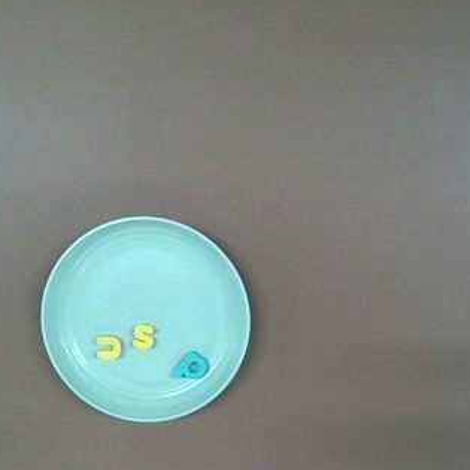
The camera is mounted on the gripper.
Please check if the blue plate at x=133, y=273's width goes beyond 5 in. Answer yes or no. Yes
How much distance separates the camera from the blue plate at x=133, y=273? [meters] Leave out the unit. 0.561
